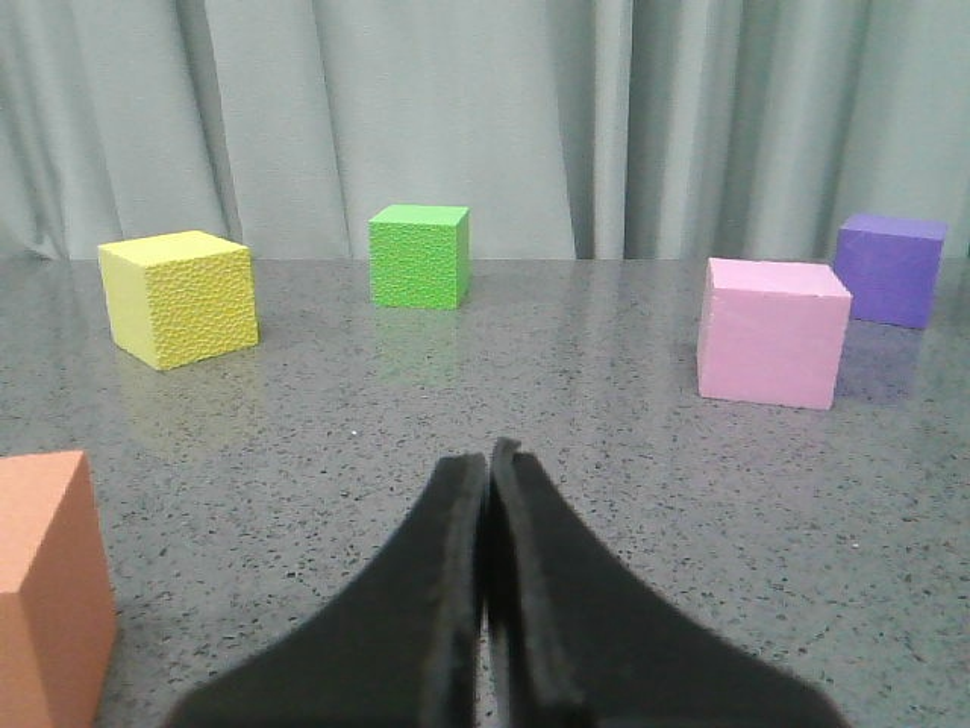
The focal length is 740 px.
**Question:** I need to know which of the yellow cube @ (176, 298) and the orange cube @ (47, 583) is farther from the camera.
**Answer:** yellow cube

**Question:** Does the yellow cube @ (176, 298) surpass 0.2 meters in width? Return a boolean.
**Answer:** False

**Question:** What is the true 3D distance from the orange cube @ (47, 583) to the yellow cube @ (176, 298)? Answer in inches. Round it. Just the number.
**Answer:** 10

